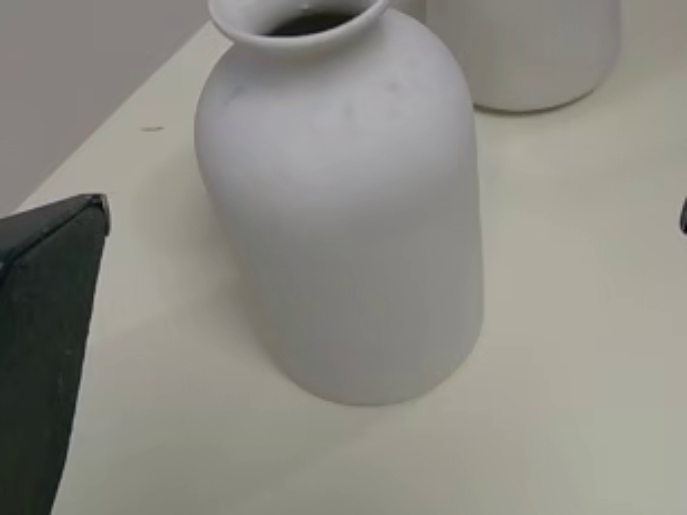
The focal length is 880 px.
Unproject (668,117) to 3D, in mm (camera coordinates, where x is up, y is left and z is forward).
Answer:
(55, -125, 341)

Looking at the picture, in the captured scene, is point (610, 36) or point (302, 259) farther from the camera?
point (610, 36)

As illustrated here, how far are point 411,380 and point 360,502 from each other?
0.04 m

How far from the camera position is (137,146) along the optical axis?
0.38m

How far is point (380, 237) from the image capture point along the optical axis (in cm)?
22.3

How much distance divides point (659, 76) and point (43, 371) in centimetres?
32.4

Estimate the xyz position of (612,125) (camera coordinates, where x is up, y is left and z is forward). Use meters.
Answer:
(0.051, -0.104, 0.342)

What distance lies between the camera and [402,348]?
261mm

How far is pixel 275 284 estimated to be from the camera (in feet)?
0.79

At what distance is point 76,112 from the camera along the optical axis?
402mm

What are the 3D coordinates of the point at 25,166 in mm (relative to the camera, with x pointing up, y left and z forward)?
(41, 142, 386)

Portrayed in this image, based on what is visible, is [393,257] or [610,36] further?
[610,36]

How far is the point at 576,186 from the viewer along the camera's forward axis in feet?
1.08

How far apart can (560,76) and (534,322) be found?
0.10m

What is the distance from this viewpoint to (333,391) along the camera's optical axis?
0.28m

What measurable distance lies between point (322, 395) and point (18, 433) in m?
0.21

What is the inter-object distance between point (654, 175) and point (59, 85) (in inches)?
10.73

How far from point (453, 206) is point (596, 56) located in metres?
0.14

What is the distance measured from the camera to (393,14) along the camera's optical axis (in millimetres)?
223

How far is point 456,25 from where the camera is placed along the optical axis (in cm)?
32.4
